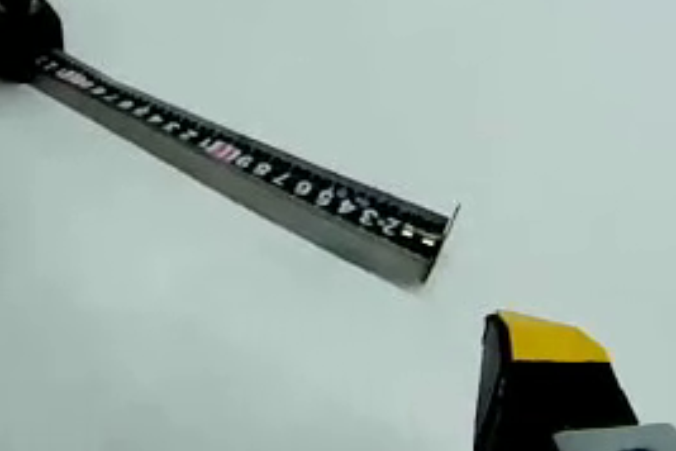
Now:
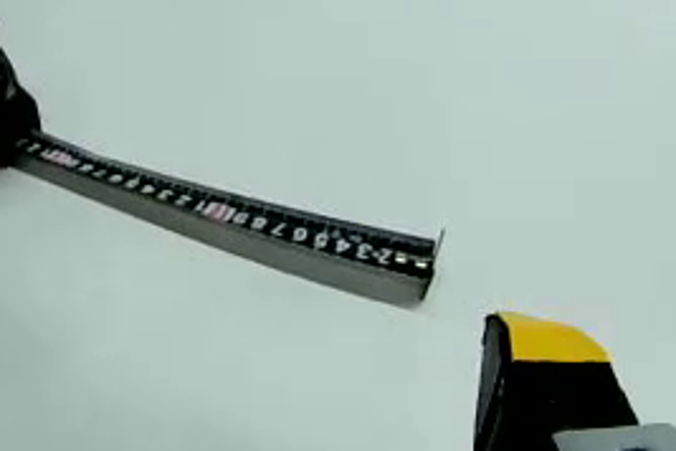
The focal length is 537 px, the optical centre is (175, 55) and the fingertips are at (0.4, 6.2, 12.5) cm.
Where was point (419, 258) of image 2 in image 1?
[427, 235]
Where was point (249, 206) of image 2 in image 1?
[255, 150]
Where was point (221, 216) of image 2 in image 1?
[224, 156]
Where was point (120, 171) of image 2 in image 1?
[132, 97]
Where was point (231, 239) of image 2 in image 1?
[233, 183]
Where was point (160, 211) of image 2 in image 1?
[165, 144]
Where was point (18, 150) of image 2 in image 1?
[37, 68]
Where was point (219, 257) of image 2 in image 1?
[218, 201]
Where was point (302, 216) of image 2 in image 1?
[309, 169]
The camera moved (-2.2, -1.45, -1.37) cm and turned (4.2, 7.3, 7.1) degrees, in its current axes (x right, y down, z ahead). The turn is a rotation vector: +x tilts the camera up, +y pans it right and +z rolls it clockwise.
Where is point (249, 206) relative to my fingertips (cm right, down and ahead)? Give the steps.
Match in image 1: (255, 150)
Lens distortion: small
With the camera's turn undone = (255, 150) rotated by (-4.2, -7.3, -7.1) degrees = (200, 183)
Disparity in x = 200 − 249 = -49 px
Pixels from centre = 200 − 175 = 25 px
Depth = (focal length × move right − pixels from centre × move ahead) / disparity = (537 × (-2.2) − 25 × (-1.37)) / (-49) = (-1181.4 − (-34.25)) / (-49) = -1147.15 / (-49) = 23.4 cm
Right of the camera ≈ 3.3 cm
Down from the camera ≈ 6.8 cm
From the fingertips = (right, down, depth) − fingertips = (3.3, 6.8, 23.4) − (0.4, 6.2, 12.5) = (2.9, 0.6, 10.9) cm
Between the fingers? no
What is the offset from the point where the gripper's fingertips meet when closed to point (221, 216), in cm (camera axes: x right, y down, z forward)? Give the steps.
Match in image 1: (224, 156)
Lens distortion: small
With the camera's turn undone = (224, 156) rotated by (-4.2, -7.3, -7.1) degrees = (171, 194)
Disparity in x = 171 − 221 = -50 px
Pixels from centre = 171 − 175 = -4 px
Depth = (focal length × move right − pixels from centre × move ahead) / disparity = (537 × (-2.2) − (-4) × (-1.37)) / (-50) = (-1181.4 − 5.48) / (-50) = -1186.88 / (-50) = 23.7 cm
Right of the camera ≈ 2.1 cm
Down from the camera ≈ 7.4 cm
From the fingertips = (right, down, depth) − fingertips = (2.1, 7.4, 23.7) − (0.4, 6.2, 12.5) = (1.7, 1.2, 11.2) cm
Between the fingers? no
